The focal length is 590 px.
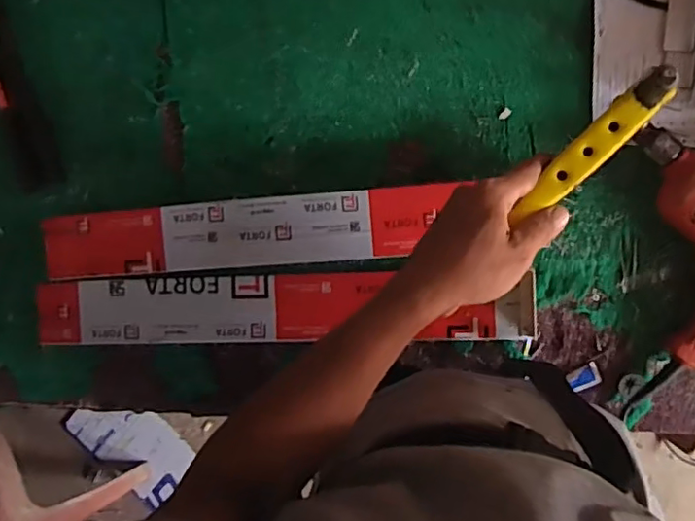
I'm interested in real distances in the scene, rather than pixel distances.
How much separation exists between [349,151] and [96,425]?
110.1 cm

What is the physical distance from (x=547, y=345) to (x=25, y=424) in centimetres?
144.3

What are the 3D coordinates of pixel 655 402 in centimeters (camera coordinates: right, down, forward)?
(34.3, 15.8, 64.4)

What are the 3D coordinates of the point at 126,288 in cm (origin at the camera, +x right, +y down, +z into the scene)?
(-25.7, 3.2, 70.9)

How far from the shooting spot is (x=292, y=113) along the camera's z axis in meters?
0.696

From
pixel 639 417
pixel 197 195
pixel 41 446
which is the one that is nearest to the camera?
pixel 639 417

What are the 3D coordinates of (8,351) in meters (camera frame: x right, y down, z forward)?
(-0.423, 0.114, 0.766)

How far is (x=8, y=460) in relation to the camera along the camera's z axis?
3.485 feet

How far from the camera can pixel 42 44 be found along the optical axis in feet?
2.357

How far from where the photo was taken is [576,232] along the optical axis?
25.37 inches

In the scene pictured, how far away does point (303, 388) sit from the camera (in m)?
0.410

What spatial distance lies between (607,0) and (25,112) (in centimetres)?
68.3

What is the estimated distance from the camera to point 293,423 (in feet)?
1.326

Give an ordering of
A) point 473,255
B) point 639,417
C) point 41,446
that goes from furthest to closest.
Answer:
point 41,446 → point 639,417 → point 473,255

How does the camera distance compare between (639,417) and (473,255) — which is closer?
(473,255)

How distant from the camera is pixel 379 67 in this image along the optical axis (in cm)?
67.3

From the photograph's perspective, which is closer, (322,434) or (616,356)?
(322,434)

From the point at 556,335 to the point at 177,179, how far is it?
1.584 ft

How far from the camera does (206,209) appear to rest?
0.686 m

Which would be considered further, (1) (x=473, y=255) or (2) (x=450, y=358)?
(2) (x=450, y=358)

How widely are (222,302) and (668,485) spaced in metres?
1.090

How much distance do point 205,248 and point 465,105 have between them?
13.23 inches

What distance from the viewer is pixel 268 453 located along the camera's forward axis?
0.395m
